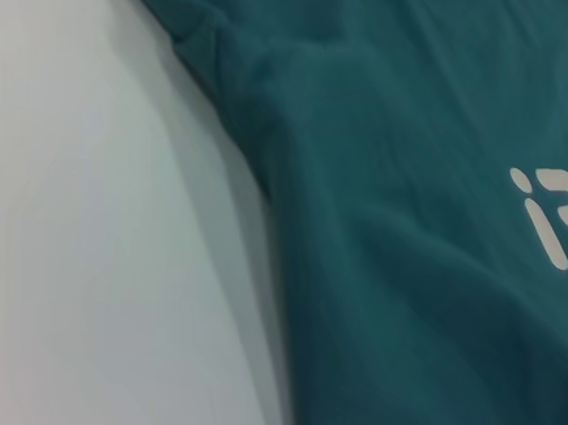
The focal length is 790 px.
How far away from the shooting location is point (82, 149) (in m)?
0.231

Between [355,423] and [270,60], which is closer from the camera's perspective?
[355,423]

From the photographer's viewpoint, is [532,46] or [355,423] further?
[532,46]

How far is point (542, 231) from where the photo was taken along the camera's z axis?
332mm

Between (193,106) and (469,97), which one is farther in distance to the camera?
(469,97)

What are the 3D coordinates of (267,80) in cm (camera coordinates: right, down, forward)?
(-0.6, -4.3, 25.9)

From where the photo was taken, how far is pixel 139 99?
0.835 feet

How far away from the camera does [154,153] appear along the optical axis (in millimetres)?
245

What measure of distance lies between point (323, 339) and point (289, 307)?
0.014 m

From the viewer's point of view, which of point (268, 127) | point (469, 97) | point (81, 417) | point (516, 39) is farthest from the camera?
point (516, 39)

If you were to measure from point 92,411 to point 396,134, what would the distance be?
158 mm

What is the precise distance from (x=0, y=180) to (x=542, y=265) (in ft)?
0.682

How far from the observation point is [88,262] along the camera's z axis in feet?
0.691

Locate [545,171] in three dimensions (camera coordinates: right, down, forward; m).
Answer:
(0.120, -0.019, 0.364)

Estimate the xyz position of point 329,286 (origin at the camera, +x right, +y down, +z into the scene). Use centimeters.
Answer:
(1.3, 2.1, 23.0)

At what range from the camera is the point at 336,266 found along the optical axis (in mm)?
234

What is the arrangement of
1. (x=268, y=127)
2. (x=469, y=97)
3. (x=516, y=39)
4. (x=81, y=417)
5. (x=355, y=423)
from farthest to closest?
(x=516, y=39) > (x=469, y=97) > (x=268, y=127) > (x=355, y=423) > (x=81, y=417)

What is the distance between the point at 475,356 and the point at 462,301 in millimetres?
18

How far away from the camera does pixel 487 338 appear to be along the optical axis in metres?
0.245

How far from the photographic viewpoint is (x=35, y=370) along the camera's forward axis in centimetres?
18.7

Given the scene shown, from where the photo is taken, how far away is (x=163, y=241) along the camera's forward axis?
227 millimetres

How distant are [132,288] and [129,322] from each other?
0.010 m
